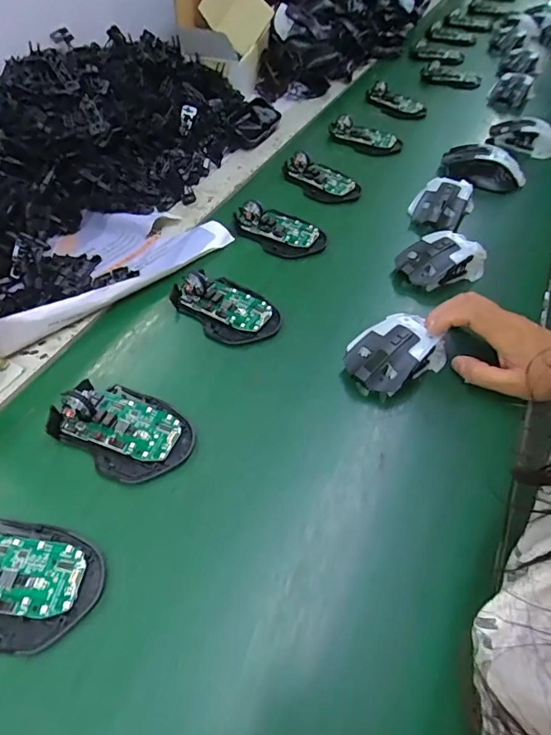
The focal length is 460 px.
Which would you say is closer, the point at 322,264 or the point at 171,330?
the point at 171,330

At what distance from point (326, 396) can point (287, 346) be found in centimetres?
6.5

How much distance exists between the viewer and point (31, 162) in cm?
53.9

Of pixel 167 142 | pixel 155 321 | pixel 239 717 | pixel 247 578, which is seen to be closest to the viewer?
pixel 239 717

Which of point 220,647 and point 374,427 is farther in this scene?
point 374,427

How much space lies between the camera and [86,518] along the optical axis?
0.326 m

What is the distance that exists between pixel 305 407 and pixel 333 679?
198mm

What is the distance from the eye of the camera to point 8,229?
50.5 cm

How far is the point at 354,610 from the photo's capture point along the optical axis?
30.4 centimetres

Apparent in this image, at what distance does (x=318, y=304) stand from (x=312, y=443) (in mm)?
182

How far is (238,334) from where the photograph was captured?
447mm

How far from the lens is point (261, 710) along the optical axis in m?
0.270

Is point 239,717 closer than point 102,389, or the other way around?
point 239,717

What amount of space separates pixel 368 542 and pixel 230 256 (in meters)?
0.343

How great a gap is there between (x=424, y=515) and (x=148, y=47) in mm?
760

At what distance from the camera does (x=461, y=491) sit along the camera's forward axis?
13.75 inches

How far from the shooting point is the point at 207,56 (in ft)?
2.418

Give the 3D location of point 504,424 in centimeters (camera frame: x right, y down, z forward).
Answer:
(20.1, 5.0, 40.6)

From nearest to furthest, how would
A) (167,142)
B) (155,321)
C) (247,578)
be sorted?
(247,578), (155,321), (167,142)

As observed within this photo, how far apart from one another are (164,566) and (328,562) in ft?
0.361

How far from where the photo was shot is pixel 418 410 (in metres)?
0.407

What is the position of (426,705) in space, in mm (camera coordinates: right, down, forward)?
(90, 201, 276)

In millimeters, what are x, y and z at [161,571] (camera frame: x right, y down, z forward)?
(-75, 133, 304)
